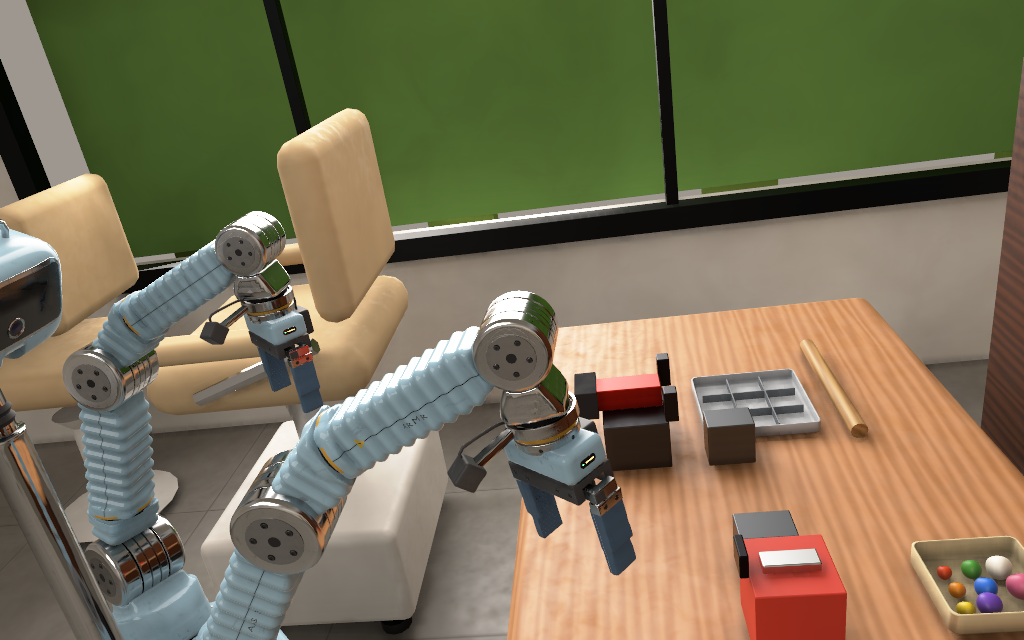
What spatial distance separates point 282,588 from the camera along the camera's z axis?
31.27 inches

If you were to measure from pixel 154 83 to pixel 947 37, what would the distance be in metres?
2.866

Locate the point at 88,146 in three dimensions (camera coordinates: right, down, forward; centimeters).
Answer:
(-167.6, -68.6, 301.5)

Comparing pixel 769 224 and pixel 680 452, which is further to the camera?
pixel 769 224

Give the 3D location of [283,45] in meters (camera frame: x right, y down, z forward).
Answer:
(-0.732, -0.880, 2.442)

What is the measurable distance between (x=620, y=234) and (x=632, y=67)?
64.0 cm

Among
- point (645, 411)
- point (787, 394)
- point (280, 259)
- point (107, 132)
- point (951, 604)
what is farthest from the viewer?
point (107, 132)

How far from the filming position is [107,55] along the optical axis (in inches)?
112.69

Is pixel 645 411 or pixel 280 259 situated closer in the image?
pixel 645 411

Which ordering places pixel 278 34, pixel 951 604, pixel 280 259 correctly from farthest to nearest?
pixel 278 34
pixel 280 259
pixel 951 604

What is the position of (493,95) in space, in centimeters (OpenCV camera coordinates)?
(-6.8, -82.9, 281.3)

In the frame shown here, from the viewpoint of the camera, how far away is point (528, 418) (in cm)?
67.0

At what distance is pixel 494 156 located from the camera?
2906mm

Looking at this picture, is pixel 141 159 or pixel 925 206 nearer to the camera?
pixel 925 206

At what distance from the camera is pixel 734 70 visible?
271.3 centimetres

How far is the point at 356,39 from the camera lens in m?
2.769

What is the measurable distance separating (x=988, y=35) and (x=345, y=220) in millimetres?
2334

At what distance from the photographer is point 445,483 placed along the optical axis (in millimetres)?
2356

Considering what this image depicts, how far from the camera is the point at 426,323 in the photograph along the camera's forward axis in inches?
111.42

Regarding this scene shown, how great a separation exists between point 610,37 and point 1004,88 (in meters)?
1.389

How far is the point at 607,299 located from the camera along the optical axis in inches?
107.66

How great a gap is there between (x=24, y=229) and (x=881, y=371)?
2.094 metres

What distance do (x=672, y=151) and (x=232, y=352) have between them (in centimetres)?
155.8
